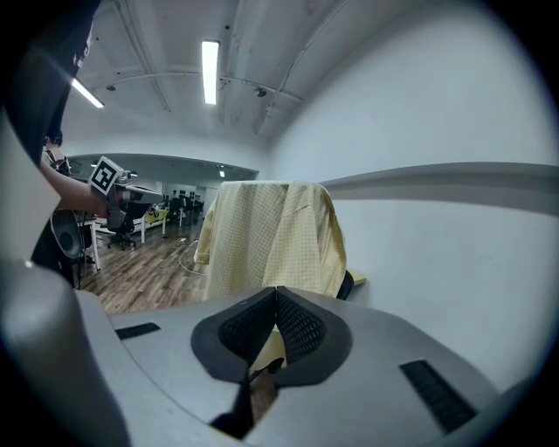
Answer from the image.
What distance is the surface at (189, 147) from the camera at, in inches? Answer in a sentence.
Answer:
Seen from the camera, the surface at (189, 147) lies at a depth of 103.8 in.
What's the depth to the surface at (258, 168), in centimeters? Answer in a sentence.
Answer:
The surface at (258, 168) appears at a camera distance of 334.5 cm.
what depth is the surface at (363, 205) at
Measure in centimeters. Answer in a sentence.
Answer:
The z-distance from the camera to the surface at (363, 205) is 95.7 cm.
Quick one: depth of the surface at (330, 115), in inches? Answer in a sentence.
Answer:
The camera sees the surface at (330, 115) at a depth of 45.3 in.
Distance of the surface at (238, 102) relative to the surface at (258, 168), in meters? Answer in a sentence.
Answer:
As the crow flies, the surface at (258, 168) to the surface at (238, 102) is 1.640 m.
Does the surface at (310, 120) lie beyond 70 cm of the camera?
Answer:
Yes
